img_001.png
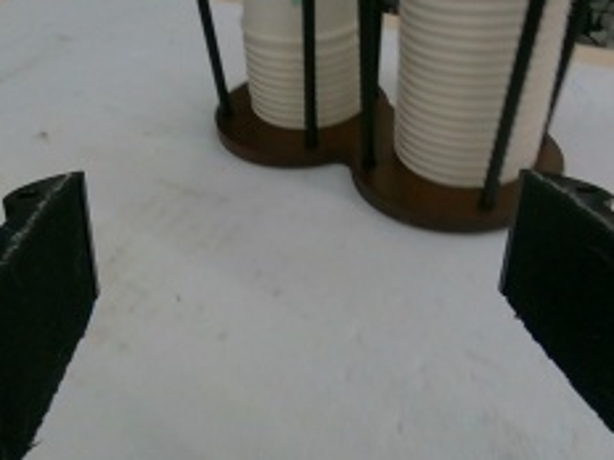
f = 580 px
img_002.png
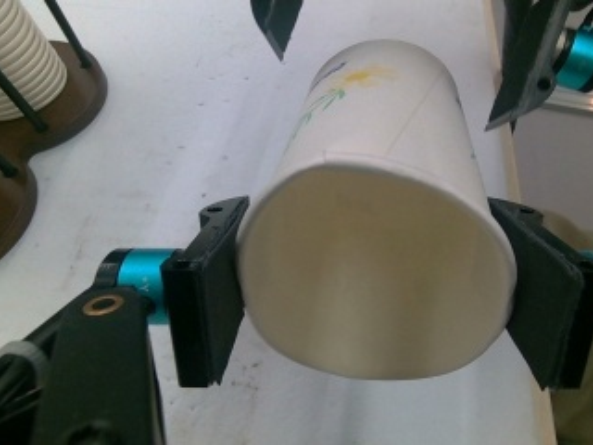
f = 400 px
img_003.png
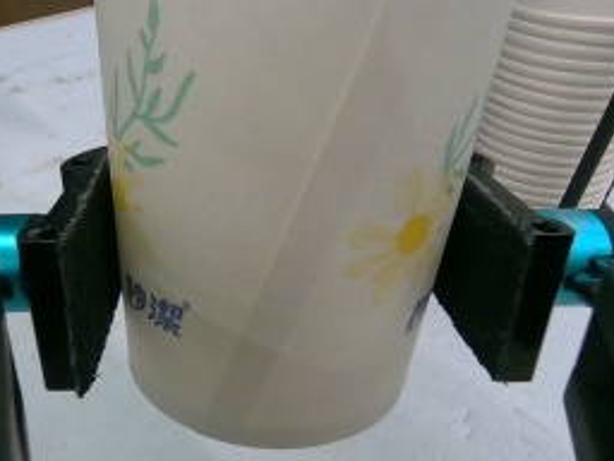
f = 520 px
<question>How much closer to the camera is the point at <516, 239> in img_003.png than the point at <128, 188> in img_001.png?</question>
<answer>24.7 centimetres.</answer>
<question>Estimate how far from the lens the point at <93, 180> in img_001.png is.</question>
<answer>32.9 centimetres.</answer>
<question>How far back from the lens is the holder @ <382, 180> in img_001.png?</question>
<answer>29.4 centimetres.</answer>
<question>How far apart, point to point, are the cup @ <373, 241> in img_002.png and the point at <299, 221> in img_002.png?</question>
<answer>1.5 centimetres.</answer>
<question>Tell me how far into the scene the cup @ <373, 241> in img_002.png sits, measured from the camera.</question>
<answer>7.8 centimetres.</answer>
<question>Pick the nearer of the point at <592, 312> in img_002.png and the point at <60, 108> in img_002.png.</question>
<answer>The point at <592, 312> in img_002.png.</answer>
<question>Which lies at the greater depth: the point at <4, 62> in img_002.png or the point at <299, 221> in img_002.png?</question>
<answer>The point at <4, 62> in img_002.png.</answer>
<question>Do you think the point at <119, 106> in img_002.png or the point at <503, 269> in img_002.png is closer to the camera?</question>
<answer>The point at <503, 269> in img_002.png.</answer>
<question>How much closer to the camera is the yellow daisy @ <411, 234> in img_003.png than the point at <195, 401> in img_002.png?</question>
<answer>13.5 centimetres.</answer>
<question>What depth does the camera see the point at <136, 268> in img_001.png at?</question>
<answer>27.1 centimetres.</answer>
